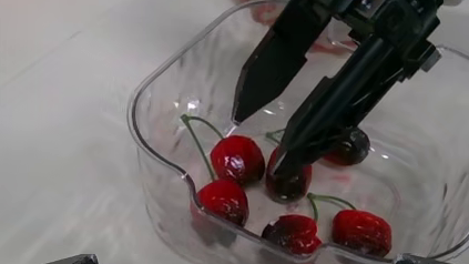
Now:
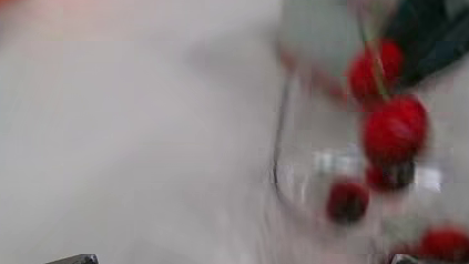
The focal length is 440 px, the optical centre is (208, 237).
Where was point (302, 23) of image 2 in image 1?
out of view
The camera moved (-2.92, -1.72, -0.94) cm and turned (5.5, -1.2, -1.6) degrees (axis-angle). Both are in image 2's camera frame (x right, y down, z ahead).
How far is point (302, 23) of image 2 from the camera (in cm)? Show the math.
Same point in image 1: out of view, so can't triangulate
Depth by eye ~ 36.7 cm
